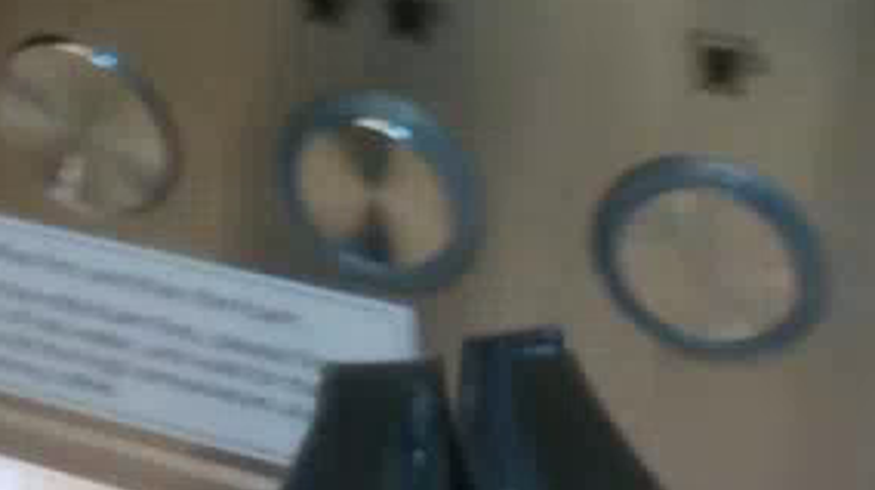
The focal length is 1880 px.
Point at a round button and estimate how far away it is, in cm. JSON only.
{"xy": [75, 106], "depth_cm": 17.3}
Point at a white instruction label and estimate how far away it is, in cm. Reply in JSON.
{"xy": [189, 349], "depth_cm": 18.4}
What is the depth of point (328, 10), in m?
0.156
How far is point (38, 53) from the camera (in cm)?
17.1
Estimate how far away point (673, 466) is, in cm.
16.7
